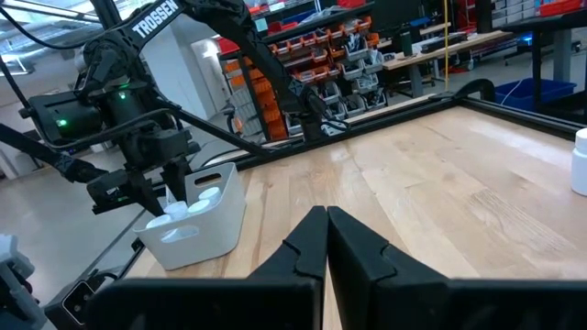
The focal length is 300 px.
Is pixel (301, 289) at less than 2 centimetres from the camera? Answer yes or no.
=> no
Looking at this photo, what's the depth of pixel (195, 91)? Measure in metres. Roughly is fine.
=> 5.30 metres
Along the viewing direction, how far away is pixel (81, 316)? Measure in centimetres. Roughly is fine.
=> 38 centimetres
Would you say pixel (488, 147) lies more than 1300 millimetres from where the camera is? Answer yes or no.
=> no
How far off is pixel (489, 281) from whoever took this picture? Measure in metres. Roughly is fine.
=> 0.03 metres
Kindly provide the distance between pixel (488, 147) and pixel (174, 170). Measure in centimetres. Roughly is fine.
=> 54 centimetres
